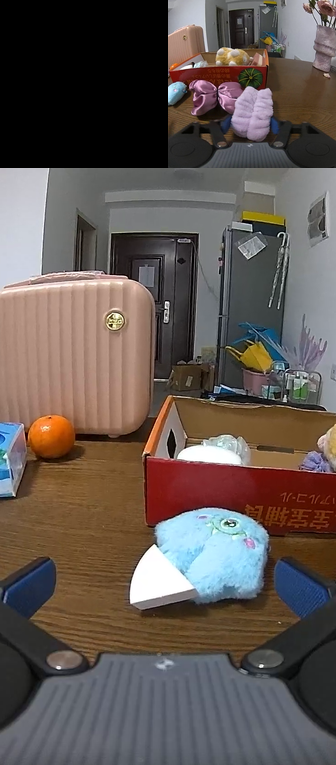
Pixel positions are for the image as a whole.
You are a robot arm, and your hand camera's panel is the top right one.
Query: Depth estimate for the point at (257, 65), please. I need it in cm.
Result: Roughly 22.6 centimeters from the viewpoint.
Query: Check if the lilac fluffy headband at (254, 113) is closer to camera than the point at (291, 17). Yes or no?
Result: Yes
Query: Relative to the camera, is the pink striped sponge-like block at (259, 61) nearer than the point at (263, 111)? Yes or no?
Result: No
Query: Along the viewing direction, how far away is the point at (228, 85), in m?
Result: Roughly 0.184 meters.
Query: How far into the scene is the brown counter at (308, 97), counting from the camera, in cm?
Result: Its depth is about 22.8 centimeters.
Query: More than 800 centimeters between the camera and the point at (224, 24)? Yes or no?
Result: No
